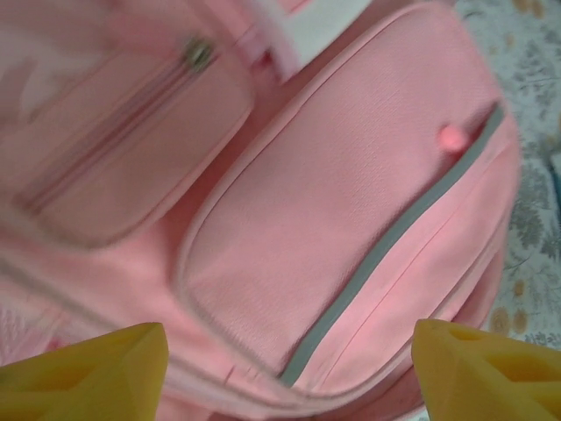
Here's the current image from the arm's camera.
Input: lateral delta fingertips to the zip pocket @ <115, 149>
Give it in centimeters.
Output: 7.4 centimeters left.
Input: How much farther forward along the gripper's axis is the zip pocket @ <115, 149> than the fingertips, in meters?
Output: 0.073 meters.
